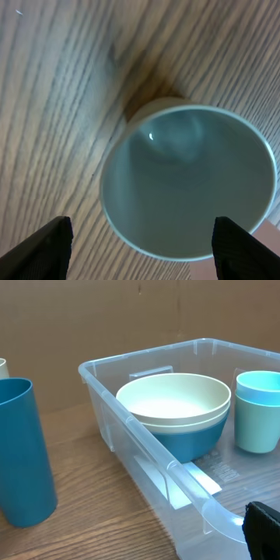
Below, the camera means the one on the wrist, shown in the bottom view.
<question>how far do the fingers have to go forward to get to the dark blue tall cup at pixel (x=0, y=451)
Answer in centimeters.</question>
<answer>14.1 cm</answer>
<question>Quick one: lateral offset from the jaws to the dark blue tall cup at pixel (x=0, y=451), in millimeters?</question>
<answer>121 mm left</answer>
